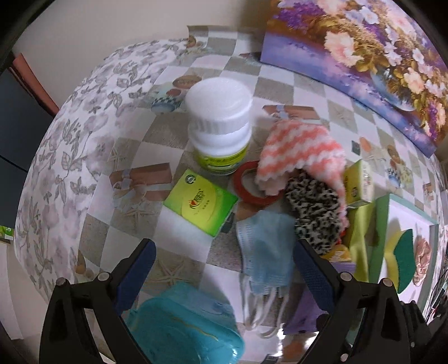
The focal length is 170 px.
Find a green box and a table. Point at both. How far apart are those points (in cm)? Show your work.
Green box: pixel (200, 205), depth ~ 16.9 cm
Table: pixel (134, 156), depth ~ 21.3 cm
Gap across the image ~ 11.9 cm
Depth gap = 21.3 - 16.9 = 4.4 cm
Total distance = sqrt(gap across the image**2 + depth gap**2) = sqrt(11.9**2 + 4.4**2) = 12.7 cm
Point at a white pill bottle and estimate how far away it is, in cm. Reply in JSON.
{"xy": [220, 123], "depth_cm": 11.0}
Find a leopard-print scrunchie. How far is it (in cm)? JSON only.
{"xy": [316, 212], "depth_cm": 15.4}
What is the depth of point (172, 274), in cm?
17.4
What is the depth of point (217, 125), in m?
0.113
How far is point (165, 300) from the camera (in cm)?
9.8
